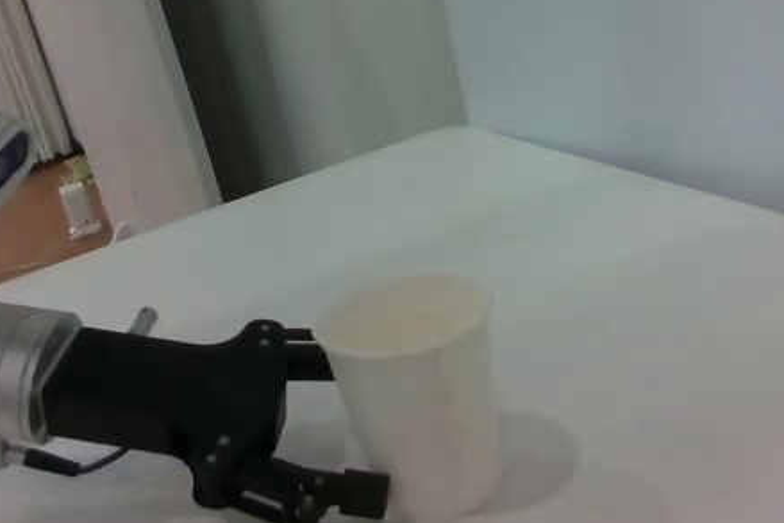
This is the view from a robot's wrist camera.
Operator: How wide do my fingers need to spread to hold the paper cup?
Robot: 2.3 inches
Operator: What is the length of the paper cup at its widest or tallest, whichever is longer?
Robot: 3.8 inches
Operator: Tell me the distance between the camera and the paper cup.
Robot: 16.0 inches
